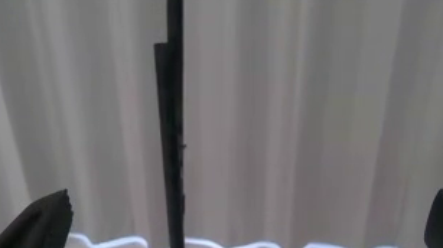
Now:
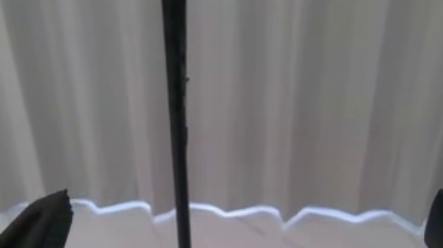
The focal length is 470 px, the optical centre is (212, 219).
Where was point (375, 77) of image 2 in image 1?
[384, 114]
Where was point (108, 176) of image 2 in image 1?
[104, 212]
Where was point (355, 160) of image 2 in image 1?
[362, 198]
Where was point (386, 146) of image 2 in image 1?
[394, 183]
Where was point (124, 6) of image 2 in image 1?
[119, 40]
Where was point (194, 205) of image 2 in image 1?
[191, 240]
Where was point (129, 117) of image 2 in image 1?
[124, 152]
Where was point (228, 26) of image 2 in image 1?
[229, 61]
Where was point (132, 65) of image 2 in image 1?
[127, 100]
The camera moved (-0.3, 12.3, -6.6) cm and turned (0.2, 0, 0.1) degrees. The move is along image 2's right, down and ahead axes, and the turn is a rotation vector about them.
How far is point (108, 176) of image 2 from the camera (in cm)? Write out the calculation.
Same point in image 1: (104, 212)
Lens distortion: small
Without the rotation = (104, 212) rotated by (-0.2, 0, -0.1) degrees = (104, 214)
Parallax in y = 214 - 176 = 38 px
Pixels from centre = 214 - 219 = -5 px
Depth = (focal length × move down - pixels from centre × move ahead) / parallax = (470 × 12.3 - (-5) × (-6.6)) / 38 = (5781 - 33) / 38 = 5748 / 38 = 151.3 cm
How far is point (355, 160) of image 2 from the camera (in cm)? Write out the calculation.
Same point in image 1: (362, 198)
Lens distortion: small
Without the rotation = (362, 198) rotated by (-0.2, 0, -0.1) degrees = (362, 199)
Parallax in y = 199 - 160 = 39 px
Pixels from centre = 199 - 219 = -20 px
Depth = (focal length × move down - pixels from centre × move ahead) / parallax = (470 × 12.3 - (-20) × (-6.6)) / 39 = (5781 - 132) / 39 = 5649 / 39 = 144.8 cm
